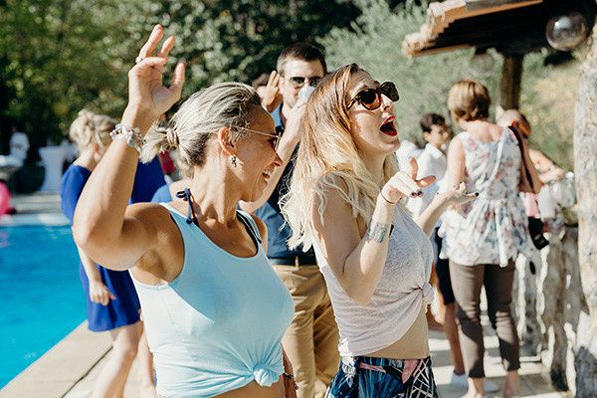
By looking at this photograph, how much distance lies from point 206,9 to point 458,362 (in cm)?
1795

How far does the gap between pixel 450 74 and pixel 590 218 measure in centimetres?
1094

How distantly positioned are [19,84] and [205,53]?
19.1 feet

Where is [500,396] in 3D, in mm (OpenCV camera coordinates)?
(1289, 1257, 5215)

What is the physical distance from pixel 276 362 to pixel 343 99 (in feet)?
2.83

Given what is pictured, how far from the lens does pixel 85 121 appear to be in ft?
16.1

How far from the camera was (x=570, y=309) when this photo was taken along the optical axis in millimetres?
5262

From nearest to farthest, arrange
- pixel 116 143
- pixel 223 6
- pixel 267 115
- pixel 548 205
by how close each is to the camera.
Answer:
pixel 116 143 → pixel 267 115 → pixel 548 205 → pixel 223 6

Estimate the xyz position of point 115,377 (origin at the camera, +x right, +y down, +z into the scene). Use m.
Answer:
(-0.97, 0.94, 4.33)

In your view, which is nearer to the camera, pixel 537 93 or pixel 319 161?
pixel 319 161

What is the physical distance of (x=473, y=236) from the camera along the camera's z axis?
4887 millimetres

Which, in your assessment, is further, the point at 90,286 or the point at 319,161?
the point at 90,286

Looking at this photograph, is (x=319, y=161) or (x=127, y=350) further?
(x=127, y=350)

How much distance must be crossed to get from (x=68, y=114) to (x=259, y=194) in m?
24.9

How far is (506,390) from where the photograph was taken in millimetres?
5039

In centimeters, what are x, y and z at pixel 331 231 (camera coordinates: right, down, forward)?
(10, 10, 247)

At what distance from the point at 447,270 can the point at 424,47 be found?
9.02 feet

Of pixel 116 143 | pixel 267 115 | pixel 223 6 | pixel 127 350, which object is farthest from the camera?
pixel 223 6

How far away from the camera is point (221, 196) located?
2379 millimetres

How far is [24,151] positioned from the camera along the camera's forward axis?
22.2 meters

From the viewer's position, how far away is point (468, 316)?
4988 mm

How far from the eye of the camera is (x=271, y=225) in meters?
4.05

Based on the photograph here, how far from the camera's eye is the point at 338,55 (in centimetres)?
1817
